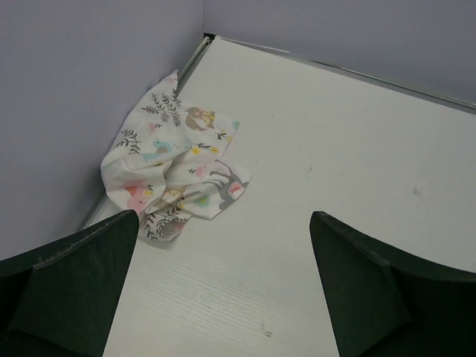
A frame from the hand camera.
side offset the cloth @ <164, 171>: 0.10 meters left
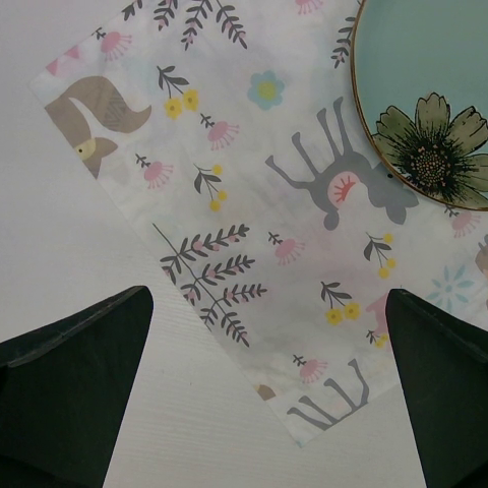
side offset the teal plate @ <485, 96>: 0.15 meters right
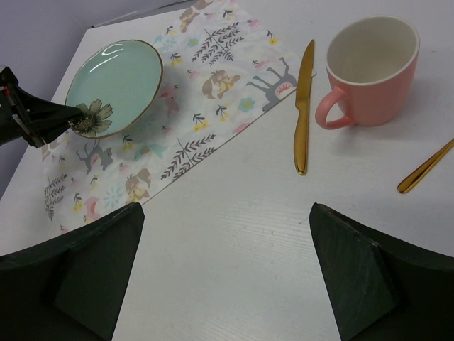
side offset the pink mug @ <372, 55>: 0.16 meters right
